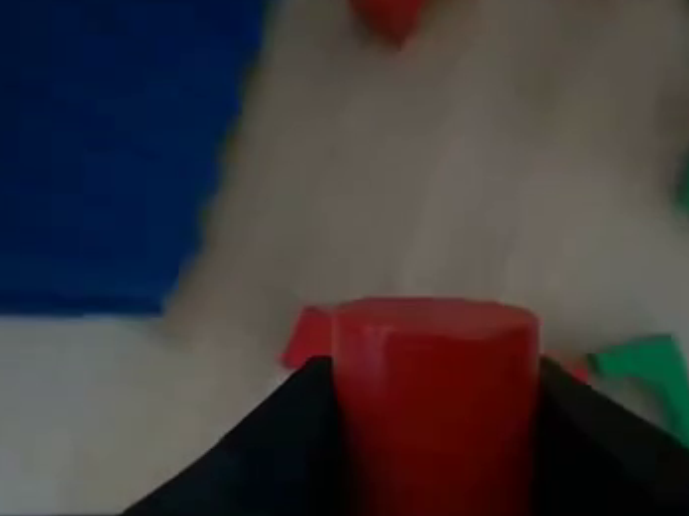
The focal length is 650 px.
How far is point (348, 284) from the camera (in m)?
0.286
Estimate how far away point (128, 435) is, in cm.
29.8
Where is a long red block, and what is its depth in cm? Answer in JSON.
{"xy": [433, 354], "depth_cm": 7.4}
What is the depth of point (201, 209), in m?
0.277
